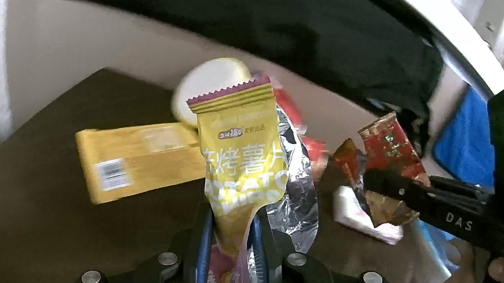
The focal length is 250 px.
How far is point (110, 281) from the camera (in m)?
0.068
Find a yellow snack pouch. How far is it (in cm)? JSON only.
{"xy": [246, 177], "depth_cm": 10.3}
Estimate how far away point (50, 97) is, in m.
0.443
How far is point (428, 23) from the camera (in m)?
0.258
